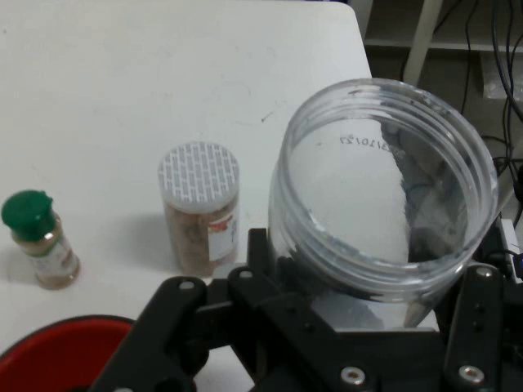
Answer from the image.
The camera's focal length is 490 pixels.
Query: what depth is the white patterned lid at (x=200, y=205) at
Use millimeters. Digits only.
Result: 373
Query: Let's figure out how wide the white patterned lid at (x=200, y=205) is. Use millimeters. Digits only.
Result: 61
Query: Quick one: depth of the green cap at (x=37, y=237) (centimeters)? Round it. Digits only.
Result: 39
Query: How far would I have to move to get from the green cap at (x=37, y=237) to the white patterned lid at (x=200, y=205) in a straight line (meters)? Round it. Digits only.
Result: 0.13
